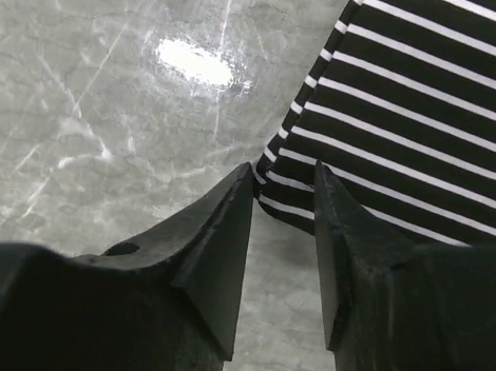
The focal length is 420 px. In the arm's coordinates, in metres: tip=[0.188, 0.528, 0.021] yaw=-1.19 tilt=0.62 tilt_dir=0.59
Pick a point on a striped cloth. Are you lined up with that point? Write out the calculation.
Striped cloth: pixel (460, 99)
Where the gripper would land if it went straight down: (282, 174)
Error right in the picture: about 0.060 m
Error up in the picture: about 0.029 m
Picture right, in the arm's axes = (cos(yaw), sin(yaw)) = (cos(-1.19), sin(-1.19)) = (0.372, -0.928)
Picture up, in the arm's axes = (-sin(yaw), cos(yaw)) = (0.928, 0.372)
Move = error right * picture right + error up * picture up = 0.060 * (0.372, -0.928) + 0.029 * (0.928, 0.372) = (0.049, -0.045) m
Target = tip + move = (0.188, 0.528) + (0.049, -0.045) = (0.237, 0.483) m
Length of the move = sqrt(0.049^2 + (-0.045)^2) = 0.067 m
Lined up (within 0.02 m)? 0.067 >= 0.02, so no
